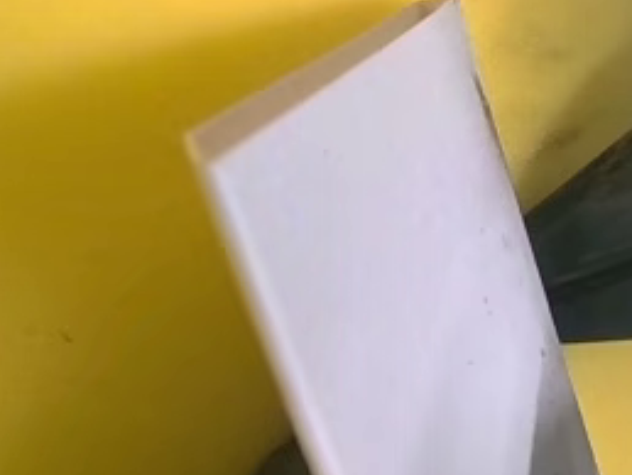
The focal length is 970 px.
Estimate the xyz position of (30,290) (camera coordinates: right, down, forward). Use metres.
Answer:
(-0.018, 0.004, 0.066)

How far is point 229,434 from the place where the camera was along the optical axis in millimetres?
73

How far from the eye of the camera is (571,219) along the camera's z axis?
116 millimetres

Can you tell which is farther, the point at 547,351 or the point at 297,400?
the point at 547,351

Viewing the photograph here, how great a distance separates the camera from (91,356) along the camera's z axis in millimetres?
68

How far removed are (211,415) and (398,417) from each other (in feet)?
0.069

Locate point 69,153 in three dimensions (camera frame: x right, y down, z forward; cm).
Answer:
(-1.6, -0.5, 7.0)

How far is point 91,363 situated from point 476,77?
2.00 inches

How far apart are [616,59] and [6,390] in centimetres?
11.2

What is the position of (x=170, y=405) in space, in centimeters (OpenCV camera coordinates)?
(-1.0, 1.2, 7.1)

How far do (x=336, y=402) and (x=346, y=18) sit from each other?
5.4 cm

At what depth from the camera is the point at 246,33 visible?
8.5 cm

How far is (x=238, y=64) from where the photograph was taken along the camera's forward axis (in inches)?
3.30

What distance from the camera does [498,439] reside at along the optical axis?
0.071 m

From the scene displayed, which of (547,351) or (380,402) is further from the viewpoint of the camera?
(547,351)

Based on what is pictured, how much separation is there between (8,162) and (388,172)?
0.080 ft

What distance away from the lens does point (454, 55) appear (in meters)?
0.094

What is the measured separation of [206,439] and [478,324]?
0.022 meters

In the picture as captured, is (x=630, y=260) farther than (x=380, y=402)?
Yes

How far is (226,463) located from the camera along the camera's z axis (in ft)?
0.237

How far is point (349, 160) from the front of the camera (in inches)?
2.37
